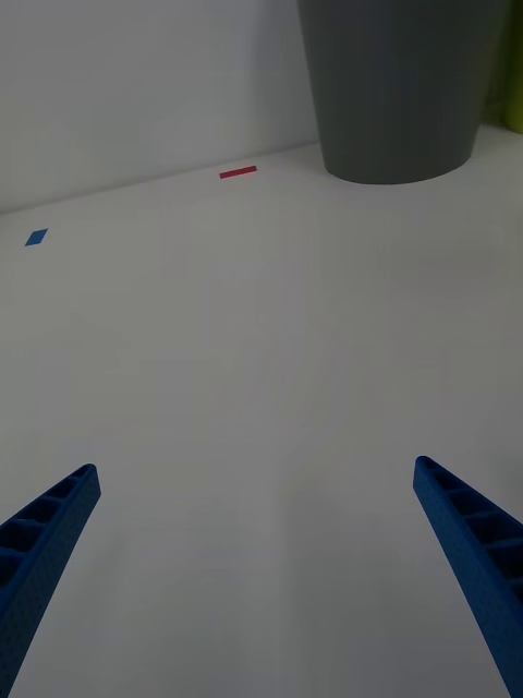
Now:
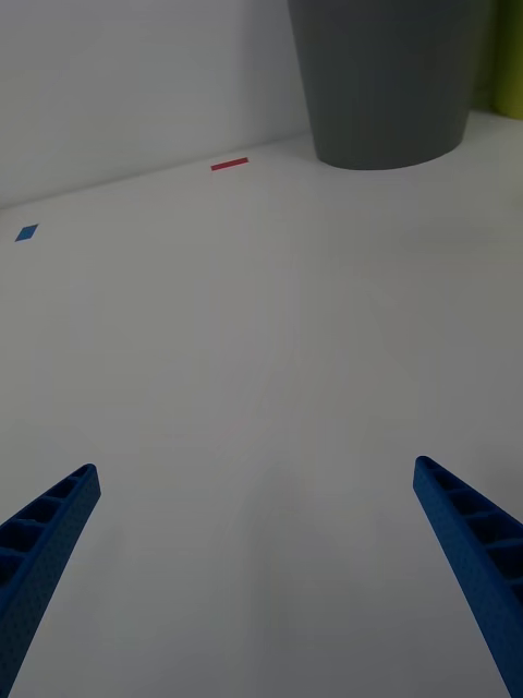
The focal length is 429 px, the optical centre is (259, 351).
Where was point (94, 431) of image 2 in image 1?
[95, 447]
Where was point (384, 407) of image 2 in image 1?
[383, 435]
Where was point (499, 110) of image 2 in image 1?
[510, 126]
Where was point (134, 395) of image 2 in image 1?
[136, 412]
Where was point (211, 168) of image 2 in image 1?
[220, 176]
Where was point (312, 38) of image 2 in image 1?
[323, 52]
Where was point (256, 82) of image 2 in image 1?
[266, 91]
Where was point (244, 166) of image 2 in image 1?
[253, 174]
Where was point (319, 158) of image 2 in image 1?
[327, 169]
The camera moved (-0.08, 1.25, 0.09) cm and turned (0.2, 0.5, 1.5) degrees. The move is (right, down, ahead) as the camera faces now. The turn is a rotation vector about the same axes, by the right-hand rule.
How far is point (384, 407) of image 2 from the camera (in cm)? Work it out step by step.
In image 1: (383, 435)
Lens distortion: small
With the camera's turn undone = (383, 435) rotated by (-0.2, -0.5, -1.5) degrees = (381, 433)
Disparity in y = 433 - 407 = 26 px
Pixels from centre = 433 - 351 = 82 px
Depth = (focal length · move down - pixels from centre · move ahead) / disparity = (429 · 1.25 - 82 · 0.09) / 26 = (536.25 - 7.38) / 26 = 528.87 / 26 = 20.3 cm
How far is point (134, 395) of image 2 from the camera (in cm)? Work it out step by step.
In image 1: (136, 412)
Lens distortion: small
With the camera's turn undone = (136, 412) rotated by (-0.2, -0.5, -1.5) degrees = (134, 417)
Disparity in y = 417 - 395 = 22 px
Pixels from centre = 417 - 351 = 66 px
Depth = (focal length · move down - pixels from centre · move ahead) / disparity = (429 · 1.25 - 66 · 0.09) / 22 = (536.25 - 5.94) / 22 = 530.31 / 22 = 24.1 cm
